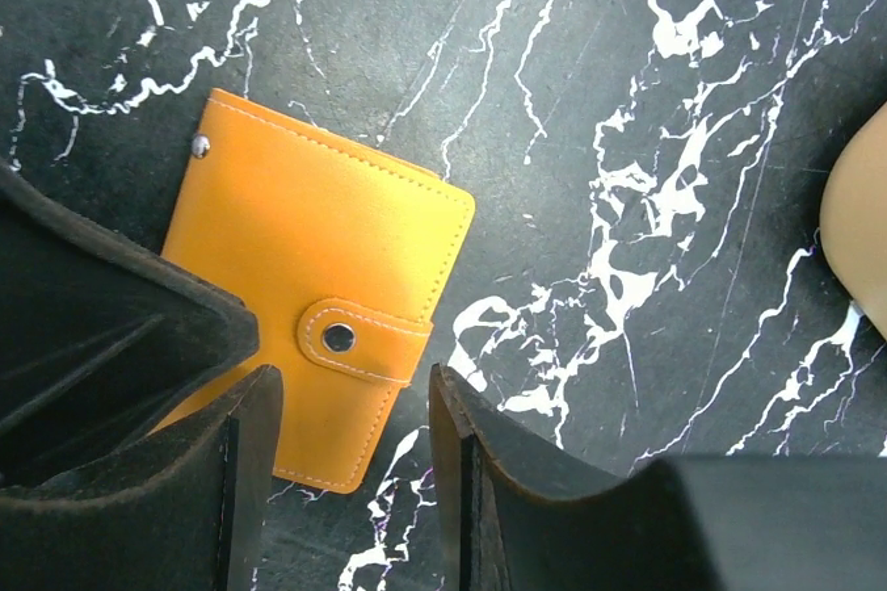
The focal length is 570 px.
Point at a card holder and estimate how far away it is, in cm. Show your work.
Pixel: (320, 226)
Edge pixels: (164, 250), (423, 350)
Span in pixels = √((423 − 164)² + (350 − 250)²) = 278 px
Actual span ≈ 8.0 cm
Depth = focal length × actual span / span in pixels = 570 × 8.0 / 278 = 16.4 cm
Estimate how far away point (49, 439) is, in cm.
11.7
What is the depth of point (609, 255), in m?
0.195
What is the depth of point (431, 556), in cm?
21.8
